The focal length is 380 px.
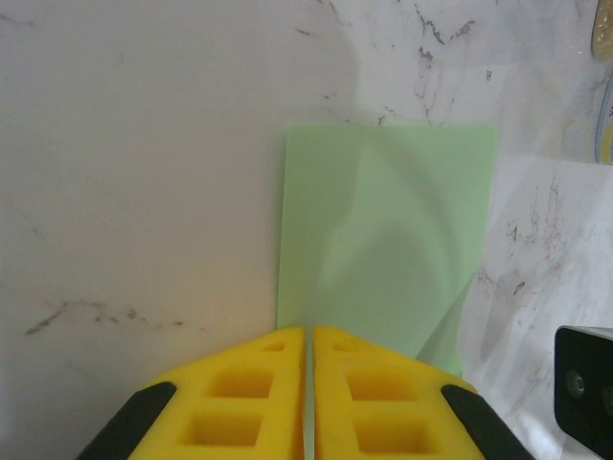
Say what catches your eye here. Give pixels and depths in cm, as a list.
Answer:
- sheet [383,241]: 10.7 cm

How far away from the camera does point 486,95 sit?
128 millimetres

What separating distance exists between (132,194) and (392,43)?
7.0 centimetres

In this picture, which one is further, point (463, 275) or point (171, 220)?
point (463, 275)

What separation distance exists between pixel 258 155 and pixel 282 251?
22 mm

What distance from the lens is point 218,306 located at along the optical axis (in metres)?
0.075

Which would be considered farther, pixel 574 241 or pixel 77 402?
pixel 574 241

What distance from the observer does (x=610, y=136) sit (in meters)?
0.234

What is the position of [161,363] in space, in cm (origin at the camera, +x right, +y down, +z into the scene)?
(-2.7, 2.5, 6.9)

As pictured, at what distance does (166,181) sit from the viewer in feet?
0.202

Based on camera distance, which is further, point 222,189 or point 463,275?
point 463,275

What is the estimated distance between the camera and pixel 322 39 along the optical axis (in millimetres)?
76

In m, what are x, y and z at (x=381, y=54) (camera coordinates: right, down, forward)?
(0.018, -0.041, 0.089)

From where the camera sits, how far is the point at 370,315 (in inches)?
4.40

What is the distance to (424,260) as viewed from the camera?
12.5cm

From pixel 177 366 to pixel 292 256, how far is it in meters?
0.032

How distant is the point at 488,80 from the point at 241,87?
0.098 m

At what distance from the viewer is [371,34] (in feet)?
0.278
